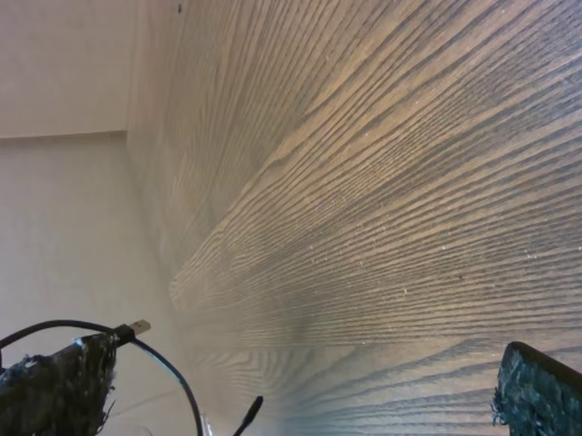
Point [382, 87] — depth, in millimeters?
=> 205 millimeters.
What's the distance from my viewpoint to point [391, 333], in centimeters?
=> 24.4 centimeters.
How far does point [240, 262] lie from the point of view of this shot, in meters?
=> 0.456 meters.
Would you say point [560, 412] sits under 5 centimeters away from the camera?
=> No.
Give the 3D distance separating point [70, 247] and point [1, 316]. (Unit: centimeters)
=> 17.7 centimeters.
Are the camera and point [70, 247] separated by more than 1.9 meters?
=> No.
